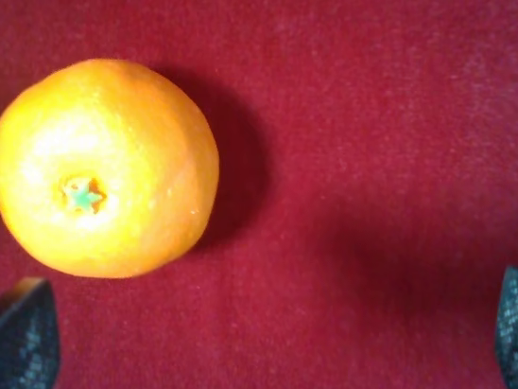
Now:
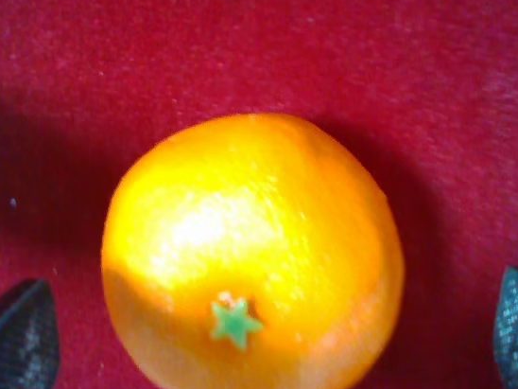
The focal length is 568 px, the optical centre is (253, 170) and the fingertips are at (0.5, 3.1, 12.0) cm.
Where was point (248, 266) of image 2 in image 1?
[85, 156]
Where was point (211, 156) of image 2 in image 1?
[54, 87]
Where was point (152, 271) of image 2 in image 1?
[20, 172]
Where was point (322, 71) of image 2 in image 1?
[156, 30]
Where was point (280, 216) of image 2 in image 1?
[102, 118]
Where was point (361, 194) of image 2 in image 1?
[167, 102]
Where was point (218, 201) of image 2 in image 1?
[59, 115]
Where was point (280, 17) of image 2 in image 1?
out of view
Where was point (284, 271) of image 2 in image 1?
[110, 156]
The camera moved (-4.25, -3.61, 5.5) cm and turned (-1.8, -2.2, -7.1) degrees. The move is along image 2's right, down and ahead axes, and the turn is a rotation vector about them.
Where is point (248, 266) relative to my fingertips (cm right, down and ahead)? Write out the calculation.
Same point in image 1: (85, 156)
Lens distortion: small
Corrected for the turn = (85, 156) rotated by (1.8, 2.2, 7.1) degrees = (112, 119)
Shift in y = 119 - 266 = -147 px
Pixels from centre = 119 - 170 = -51 px
Depth = (focal length * move down - pixels from centre * move ahead) / shift = (568 * (-3.61) - (-51) * 5.5) / (-147) = (-2050.48 - (-280.5)) / (-147) = -1769.98 / (-147) = 12.0 cm
Right of the camera = (x - centre x) * depth / focal length = (248 - 253) * 12.0 / 568 = -0.1 cm
Down from the camera = (y - centre y) * depth / focal length = (266 - 170) * 12.0 / 568 = 2.0 cm
From the fingertips = (right, down, depth) - fingertips = (-0.1, 2.0, 12.0) - (0.5, 3.1, 12.0) = (-0.6, -1.1, 0.0) cm
Would closing now pinch that exact spot? yes
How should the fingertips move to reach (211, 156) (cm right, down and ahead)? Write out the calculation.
Same point in image 1: (54, 87)
Lens distortion: small
Corrected for the turn = (54, 87) rotated by (1.8, 2.2, 7.1) degrees = (90, 47)
Shift in x = 90 - 211 = -121 px
Pixels from centre = 90 - 253 = -163 px
Depth = (focal length * move right - pixels from centre * move ahead) / shift = (568 * (-4.25) - (-163) * 5.5) / (-121) = (-2414 - (-896.5)) / (-121) = -1517.5 / (-121) = 12.5 cm
Right of the camera = (x - centre x) * depth / focal length = (211 - 253) * 12.5 / 568 = -0.9 cm
Down from the camera = (y - centre y) * depth / focal length = (156 - 170) * 12.5 / 568 = -0.3 cm
From the fingertips = (right, down, depth) - fingertips = (-0.9, -0.3, 12.5) - (0.5, 3.1, 12.0) = (-1.4, -3.4, 0.5) cm
Would closing now pinch that exact spot? no
